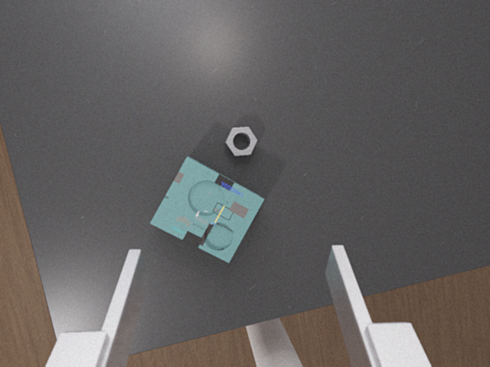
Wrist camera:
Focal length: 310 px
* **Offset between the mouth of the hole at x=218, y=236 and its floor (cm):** 0.5
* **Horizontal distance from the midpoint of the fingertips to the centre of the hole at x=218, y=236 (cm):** 5.6
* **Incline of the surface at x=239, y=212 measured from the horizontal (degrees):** 0
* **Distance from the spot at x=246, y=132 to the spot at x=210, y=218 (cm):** 12.9
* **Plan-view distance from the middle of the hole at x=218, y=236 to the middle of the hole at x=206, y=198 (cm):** 5.3
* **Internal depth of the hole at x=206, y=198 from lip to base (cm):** 0.4
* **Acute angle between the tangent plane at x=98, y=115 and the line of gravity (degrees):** 90
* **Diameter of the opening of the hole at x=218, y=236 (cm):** 3.7
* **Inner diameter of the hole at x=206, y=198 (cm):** 4.6
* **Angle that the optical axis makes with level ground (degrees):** 80
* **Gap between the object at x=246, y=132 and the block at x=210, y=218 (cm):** 3.2
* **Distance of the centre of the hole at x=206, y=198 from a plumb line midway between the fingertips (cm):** 1.0
